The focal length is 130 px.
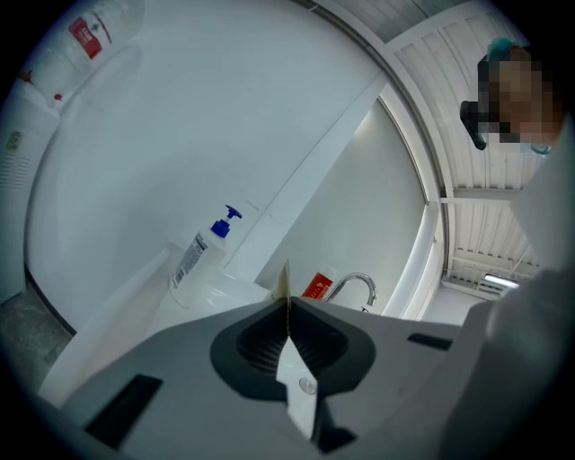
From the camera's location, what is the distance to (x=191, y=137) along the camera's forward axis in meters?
0.268

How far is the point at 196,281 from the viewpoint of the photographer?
196mm

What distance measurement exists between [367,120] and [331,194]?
725 mm

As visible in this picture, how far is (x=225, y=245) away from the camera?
22.1 centimetres

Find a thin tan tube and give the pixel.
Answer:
(283, 279)

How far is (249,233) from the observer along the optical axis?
36.2 centimetres

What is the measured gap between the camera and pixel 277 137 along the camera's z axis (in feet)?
1.179

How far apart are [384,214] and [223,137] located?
3.612ft

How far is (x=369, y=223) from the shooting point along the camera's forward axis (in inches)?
32.53

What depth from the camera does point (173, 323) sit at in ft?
0.480

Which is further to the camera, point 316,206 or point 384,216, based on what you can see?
point 384,216

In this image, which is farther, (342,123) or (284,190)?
(342,123)

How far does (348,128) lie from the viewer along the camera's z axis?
0.467m

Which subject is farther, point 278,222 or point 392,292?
point 392,292

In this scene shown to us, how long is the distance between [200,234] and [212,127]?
0.978 feet

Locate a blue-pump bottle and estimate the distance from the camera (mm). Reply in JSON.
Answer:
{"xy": [199, 254], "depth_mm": 198}

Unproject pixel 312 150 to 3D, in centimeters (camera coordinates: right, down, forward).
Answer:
(8.4, -26.7, 41.1)

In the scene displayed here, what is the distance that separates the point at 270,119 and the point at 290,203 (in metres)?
0.268

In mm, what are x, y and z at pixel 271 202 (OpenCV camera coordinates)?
(-43, -79, 379)
